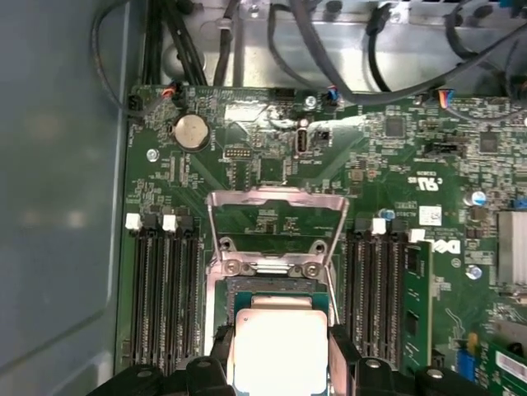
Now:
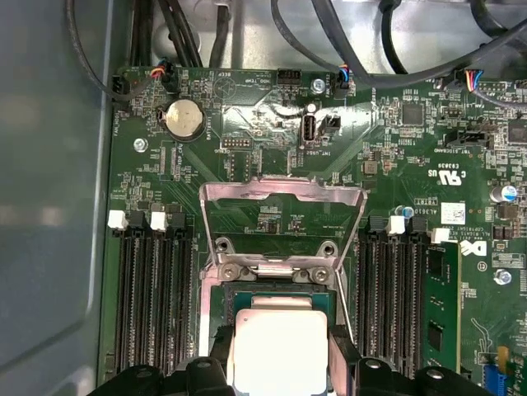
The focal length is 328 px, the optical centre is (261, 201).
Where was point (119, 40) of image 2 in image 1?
[133, 61]
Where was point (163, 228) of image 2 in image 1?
[173, 229]
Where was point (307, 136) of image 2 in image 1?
[300, 148]
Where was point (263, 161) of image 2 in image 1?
[261, 169]
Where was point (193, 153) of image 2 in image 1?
[200, 162]
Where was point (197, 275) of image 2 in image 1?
[203, 271]
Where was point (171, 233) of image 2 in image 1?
[180, 234]
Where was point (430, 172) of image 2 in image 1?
[410, 178]
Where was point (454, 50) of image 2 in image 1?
[433, 69]
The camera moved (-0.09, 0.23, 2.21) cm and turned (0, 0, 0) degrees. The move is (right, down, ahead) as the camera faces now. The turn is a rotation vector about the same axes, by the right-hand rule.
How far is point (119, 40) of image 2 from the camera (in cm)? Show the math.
Same point in image 1: (133, 61)
Lens distortion: small
Without the rotation = (133, 61) rotated by (0, 0, 0) degrees = (133, 61)
Parallax in y = 61 - 40 = 21 px
Pixels from centre = 61 - 201 = -140 px
Depth = (focal length * move down - pixels from centre * move ahead) / parallax = (328 * 0.23 - (-140) * 2.21) / 21 = (75.44 - (-309.4)) / 21 = 384.84 / 21 = 18.3 cm
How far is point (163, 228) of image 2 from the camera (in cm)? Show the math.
Same point in image 1: (173, 229)
Lens distortion: small
Without the rotation = (173, 229) rotated by (0, 0, 0) degrees = (173, 229)
Parallax in x = 173 - 163 = 10 px
Pixels from centre = 173 - 261 = -88 px
Depth = (focal length * move right - pixels from centre * move ahead) / parallax = (328 * (-0.09) - (-88) * 2.21) / 10 = (-29.52 - (-194.48)) / 10 = 164.96 / 10 = 16.5 cm
